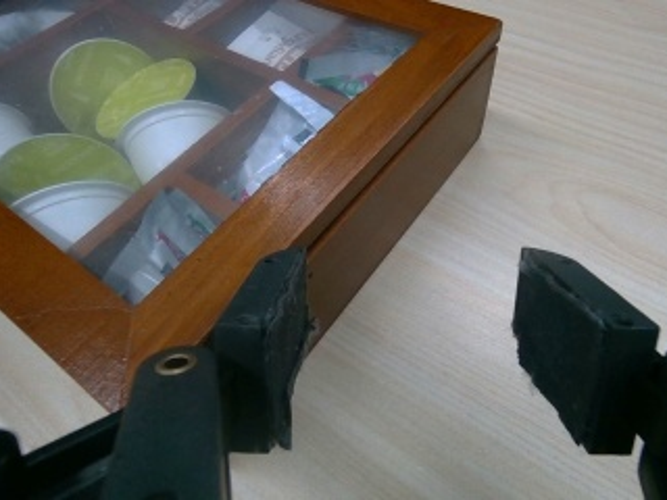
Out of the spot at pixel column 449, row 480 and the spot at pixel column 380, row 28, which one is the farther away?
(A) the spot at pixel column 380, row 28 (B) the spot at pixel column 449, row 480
(A)
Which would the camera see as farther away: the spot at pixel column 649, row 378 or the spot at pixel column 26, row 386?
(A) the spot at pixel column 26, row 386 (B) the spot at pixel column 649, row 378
(A)
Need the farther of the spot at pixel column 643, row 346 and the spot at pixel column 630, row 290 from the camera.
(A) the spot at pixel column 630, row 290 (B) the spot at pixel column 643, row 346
(A)
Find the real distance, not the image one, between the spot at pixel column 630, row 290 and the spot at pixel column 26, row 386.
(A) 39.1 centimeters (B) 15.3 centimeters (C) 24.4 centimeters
(C)
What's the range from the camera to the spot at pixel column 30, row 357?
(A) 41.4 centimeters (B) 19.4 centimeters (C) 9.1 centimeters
(B)
